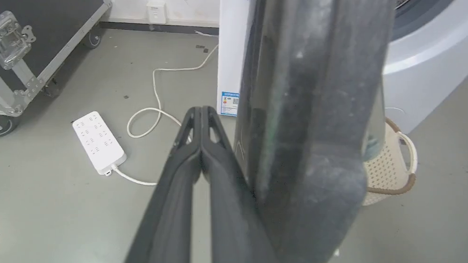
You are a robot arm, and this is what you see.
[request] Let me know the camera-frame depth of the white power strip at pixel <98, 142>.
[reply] Approx. 0.741 m
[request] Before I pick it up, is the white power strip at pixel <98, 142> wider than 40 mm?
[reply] Yes
